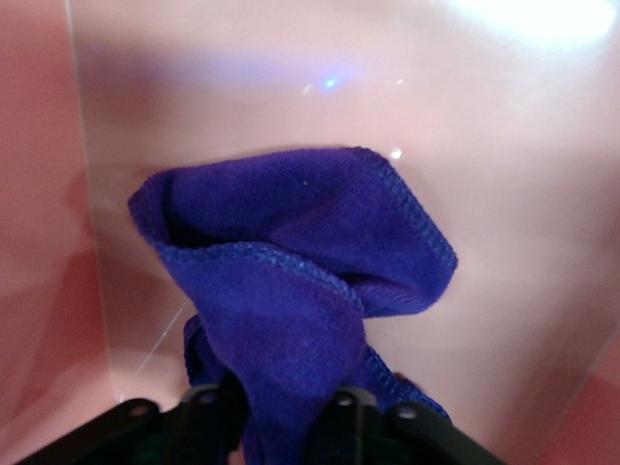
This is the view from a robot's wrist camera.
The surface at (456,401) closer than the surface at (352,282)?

no

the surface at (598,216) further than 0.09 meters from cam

yes

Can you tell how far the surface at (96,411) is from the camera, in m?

0.184 meters

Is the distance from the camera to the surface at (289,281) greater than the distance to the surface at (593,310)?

no

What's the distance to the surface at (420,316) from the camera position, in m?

0.159 meters

